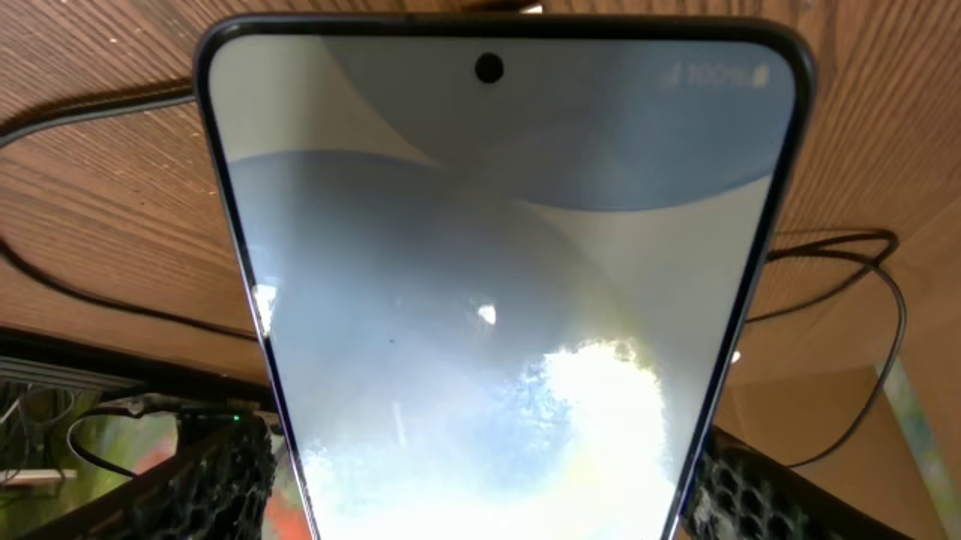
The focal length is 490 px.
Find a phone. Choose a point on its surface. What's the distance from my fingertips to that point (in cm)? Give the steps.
Where the fingertips would meet: at (477, 443), depth ≈ 9.5 cm
Phone: at (502, 177), depth ≈ 6.4 cm
Forward = object depth - fingertip depth = 6.4 - 9.5 = -3.1 cm
Right of the fingertips ≈ 0.4 cm
Down from the fingertips ≈ -4.6 cm
Total distance = √(forward² + right² + down²) = √((-3.1)² + 0.4² + (-4.6)²) = 5.6 cm
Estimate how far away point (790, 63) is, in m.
0.056
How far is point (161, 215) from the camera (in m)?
0.225
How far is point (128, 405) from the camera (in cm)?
42.3
